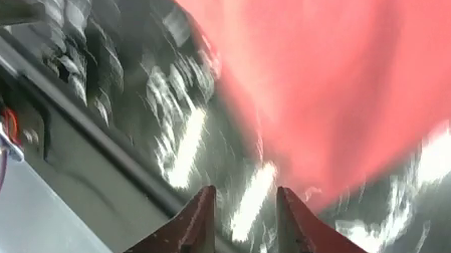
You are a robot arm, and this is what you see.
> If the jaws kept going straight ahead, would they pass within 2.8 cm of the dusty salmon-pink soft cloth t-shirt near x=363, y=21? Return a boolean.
False
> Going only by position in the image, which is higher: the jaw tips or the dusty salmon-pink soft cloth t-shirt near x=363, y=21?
The dusty salmon-pink soft cloth t-shirt near x=363, y=21.
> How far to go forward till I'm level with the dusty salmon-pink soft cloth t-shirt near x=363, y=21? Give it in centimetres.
About 9.1 cm.
